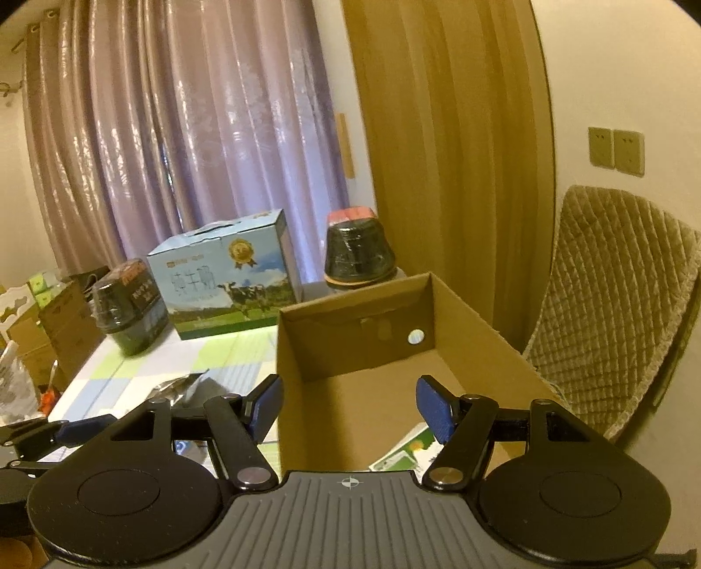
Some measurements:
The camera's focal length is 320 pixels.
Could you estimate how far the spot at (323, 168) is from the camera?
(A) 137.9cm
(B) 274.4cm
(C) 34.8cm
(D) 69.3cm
(A)
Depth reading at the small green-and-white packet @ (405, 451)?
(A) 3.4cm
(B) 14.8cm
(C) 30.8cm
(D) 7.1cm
(C)
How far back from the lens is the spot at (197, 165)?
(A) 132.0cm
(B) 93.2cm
(A)
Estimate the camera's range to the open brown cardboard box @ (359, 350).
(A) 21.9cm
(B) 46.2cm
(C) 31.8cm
(B)
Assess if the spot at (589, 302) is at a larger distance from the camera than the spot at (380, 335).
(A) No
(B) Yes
(B)
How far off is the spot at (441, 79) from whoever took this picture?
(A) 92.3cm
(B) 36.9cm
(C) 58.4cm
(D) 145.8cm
(C)
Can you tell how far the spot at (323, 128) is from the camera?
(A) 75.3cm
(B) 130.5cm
(B)
